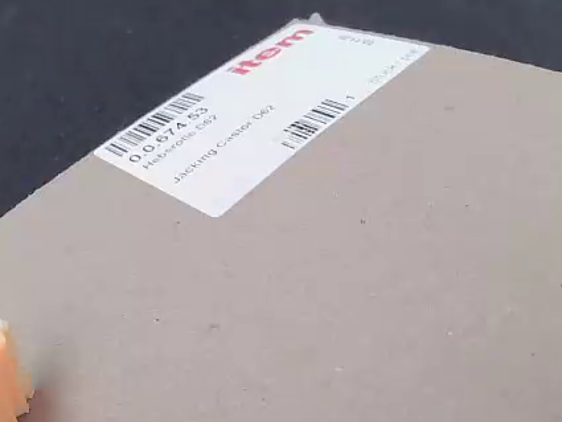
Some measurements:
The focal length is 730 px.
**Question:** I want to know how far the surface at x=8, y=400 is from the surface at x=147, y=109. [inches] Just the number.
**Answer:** 6.7

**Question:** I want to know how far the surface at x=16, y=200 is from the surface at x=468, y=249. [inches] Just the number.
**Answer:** 6.5

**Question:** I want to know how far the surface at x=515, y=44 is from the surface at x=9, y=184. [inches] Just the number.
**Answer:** 10.2

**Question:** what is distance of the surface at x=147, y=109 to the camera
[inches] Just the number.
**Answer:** 10.6

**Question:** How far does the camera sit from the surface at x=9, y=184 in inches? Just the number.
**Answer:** 9.4

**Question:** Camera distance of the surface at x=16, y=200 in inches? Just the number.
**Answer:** 9.4

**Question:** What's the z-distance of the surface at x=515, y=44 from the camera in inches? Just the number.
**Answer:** 14.1

